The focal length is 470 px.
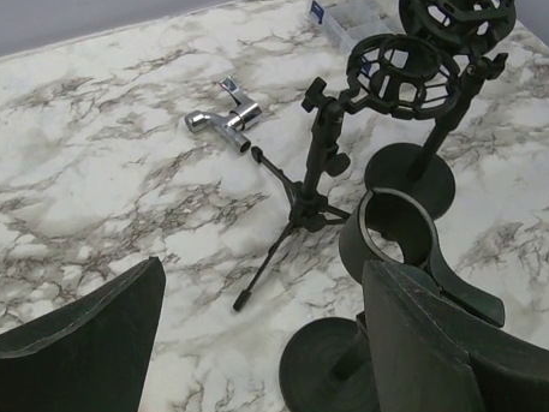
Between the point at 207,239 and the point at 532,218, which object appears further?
the point at 532,218

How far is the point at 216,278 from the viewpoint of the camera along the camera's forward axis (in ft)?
1.570

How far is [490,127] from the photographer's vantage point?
0.635 metres

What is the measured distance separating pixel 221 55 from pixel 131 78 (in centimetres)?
12.6

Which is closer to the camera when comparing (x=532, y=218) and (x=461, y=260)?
(x=461, y=260)

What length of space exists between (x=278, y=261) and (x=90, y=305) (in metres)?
0.396

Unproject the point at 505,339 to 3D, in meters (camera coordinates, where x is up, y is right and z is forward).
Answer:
(-0.024, 0.042, 0.084)

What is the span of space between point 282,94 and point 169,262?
0.908 ft

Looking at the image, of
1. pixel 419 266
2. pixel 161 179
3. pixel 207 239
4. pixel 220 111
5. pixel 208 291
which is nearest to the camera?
pixel 419 266

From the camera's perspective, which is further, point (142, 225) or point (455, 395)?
point (142, 225)

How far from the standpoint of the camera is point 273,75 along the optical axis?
64.2 cm

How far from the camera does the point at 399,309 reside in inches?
4.09

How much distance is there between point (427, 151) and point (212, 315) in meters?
0.288

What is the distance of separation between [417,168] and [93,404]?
0.496m

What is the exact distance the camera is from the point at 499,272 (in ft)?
1.695

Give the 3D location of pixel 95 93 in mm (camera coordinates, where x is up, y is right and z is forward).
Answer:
(140, -223, 592)

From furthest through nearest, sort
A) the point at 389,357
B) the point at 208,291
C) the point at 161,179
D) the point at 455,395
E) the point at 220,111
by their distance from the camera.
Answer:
the point at 220,111
the point at 161,179
the point at 208,291
the point at 389,357
the point at 455,395

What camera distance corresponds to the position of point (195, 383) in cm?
42.2

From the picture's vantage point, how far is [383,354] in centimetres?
12.0

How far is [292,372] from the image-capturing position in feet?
1.394

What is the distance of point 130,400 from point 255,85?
21.76 inches

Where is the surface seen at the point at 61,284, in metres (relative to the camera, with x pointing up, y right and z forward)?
(-0.076, -0.206, 0.459)

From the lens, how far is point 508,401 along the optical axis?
55mm
